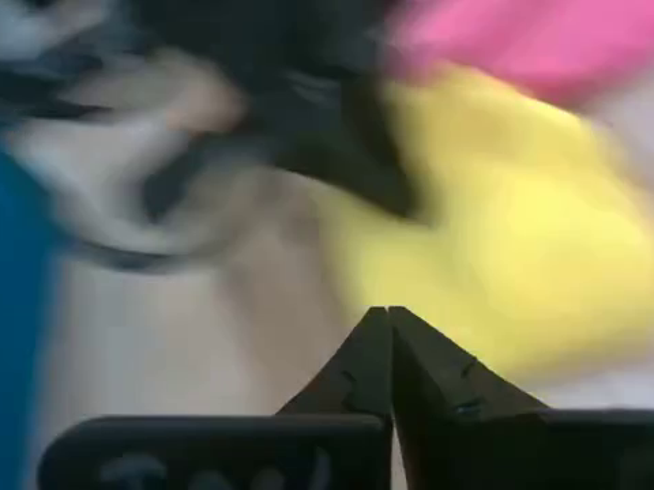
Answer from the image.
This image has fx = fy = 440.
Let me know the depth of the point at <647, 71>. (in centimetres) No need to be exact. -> 21 cm.
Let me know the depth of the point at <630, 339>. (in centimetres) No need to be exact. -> 16 cm.
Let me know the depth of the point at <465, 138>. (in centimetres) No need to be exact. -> 20 cm.
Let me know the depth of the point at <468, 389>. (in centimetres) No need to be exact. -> 6 cm.
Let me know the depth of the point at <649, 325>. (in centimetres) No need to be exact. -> 16 cm.
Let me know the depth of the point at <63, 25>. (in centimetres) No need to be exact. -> 40 cm.
